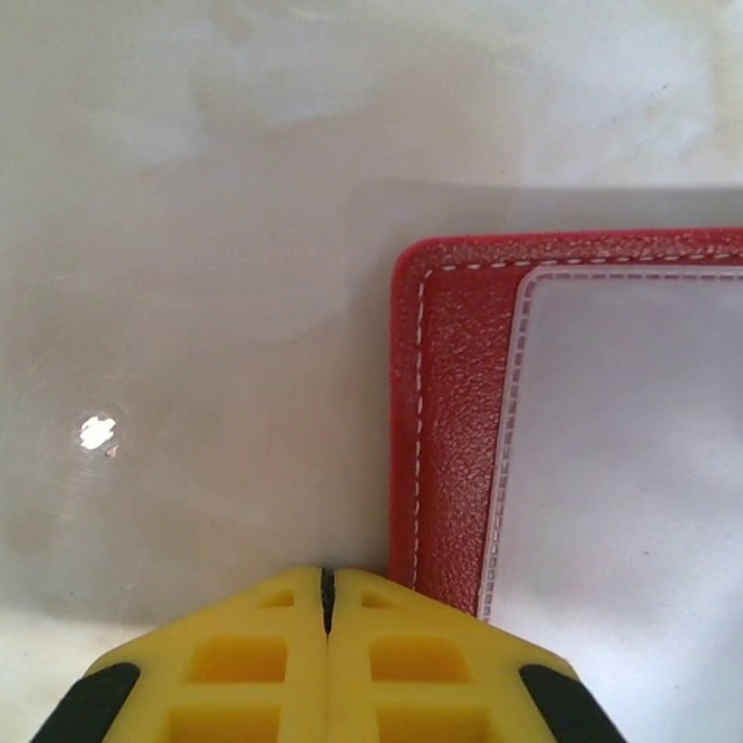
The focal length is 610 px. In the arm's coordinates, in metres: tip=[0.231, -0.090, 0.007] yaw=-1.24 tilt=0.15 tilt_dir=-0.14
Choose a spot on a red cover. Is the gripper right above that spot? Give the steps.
Red cover: at (454, 287)
Spot straight below the gripper: (330, 598)
Offset right in the picture ≈ 0.015 m
Offset up in the picture ≈ 0.049 m
Picture right, in the arm's axes = (cos(yaw), sin(yaw)) = (cos(-1.24), sin(-1.24)) = (0.325, -0.946)
Picture up, in the arm's axes = (-sin(yaw), cos(yaw)) = (0.946, 0.325)
Move = offset right × picture right + offset up × picture up = 0.015 × (0.325, -0.946) + 0.049 × (0.946, 0.325) = (0.051, 0.002) m
Goal = tip + move = (0.231, -0.090) + (0.051, 0.002) = (0.282, -0.088) m
Length of the move = √(0.051² + 0.002²) = 0.051 m
Lined up (within 0.02 m)? 0.051 ≥ 0.02, so no
